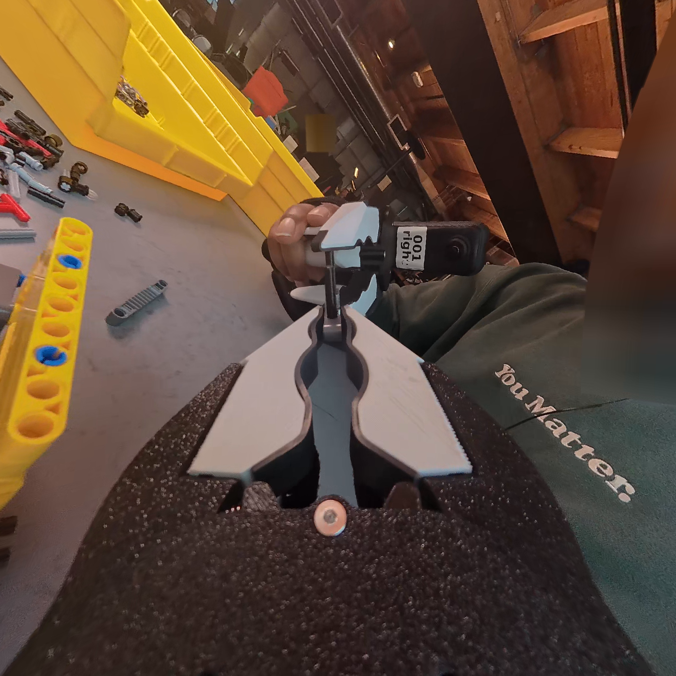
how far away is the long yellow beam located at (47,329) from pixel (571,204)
5492 mm
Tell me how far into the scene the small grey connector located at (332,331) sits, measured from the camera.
134 mm
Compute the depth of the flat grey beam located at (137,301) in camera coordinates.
173 mm
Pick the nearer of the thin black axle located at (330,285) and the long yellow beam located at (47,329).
the long yellow beam
